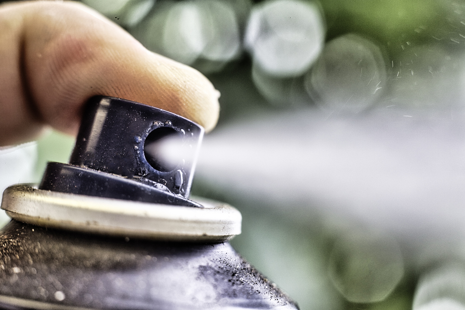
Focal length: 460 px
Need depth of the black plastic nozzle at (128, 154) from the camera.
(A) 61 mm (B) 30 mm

(A)

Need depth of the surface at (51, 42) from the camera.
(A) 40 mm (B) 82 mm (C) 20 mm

(B)

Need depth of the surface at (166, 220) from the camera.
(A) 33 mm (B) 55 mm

(B)

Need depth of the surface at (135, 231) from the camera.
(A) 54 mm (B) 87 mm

(A)

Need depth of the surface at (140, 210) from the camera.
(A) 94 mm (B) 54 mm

(B)

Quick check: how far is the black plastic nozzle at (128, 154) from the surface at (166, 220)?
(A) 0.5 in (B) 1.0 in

(A)

